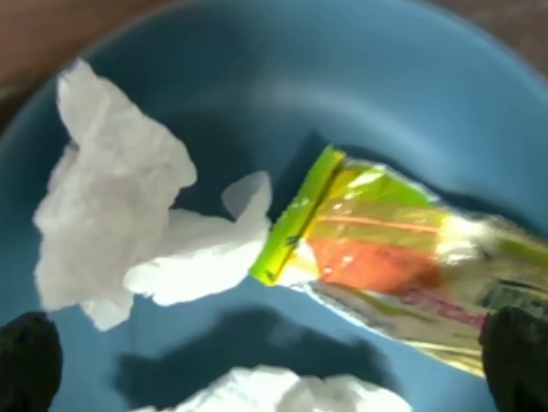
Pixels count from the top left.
whats the distance gripper tips -> the white tissue located at (126, 247)
A rough figure will do. Answer: 2 in.
find the forward offset of the dark blue plate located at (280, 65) from the fingertips along the tool axis
A rough figure will do. Answer: 4 in.
The green-and-yellow wrapper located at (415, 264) on the left side of the tool? Answer: No.
If I'm looking through this camera, how far away is the green-and-yellow wrapper? A rough figure will do. Answer: 7 in.
